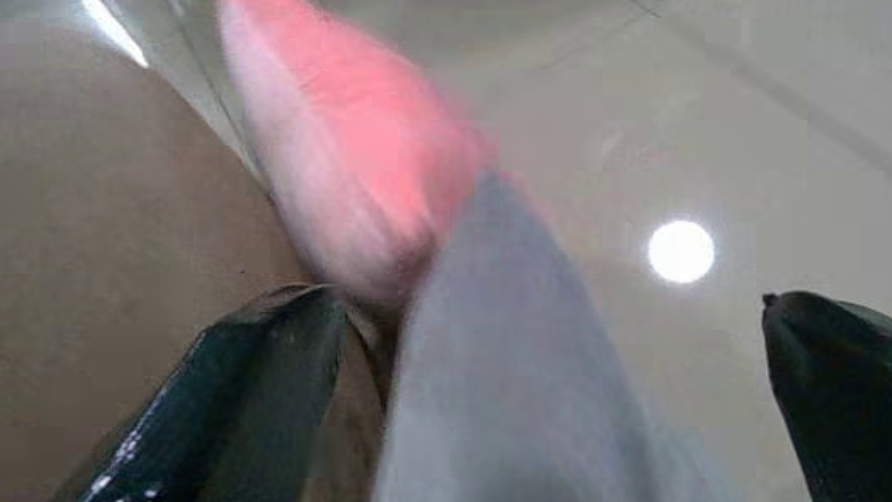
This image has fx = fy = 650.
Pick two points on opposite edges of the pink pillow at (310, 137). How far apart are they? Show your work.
Real span ≈ 10.9 cm
Edge pixels: (275, 196), (373, 36)
Span in pixels = √((373 - 275)² + (196 - 36)²) = 188 px
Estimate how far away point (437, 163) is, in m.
0.305
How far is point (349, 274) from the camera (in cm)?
30.9
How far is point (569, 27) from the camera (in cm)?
80.6
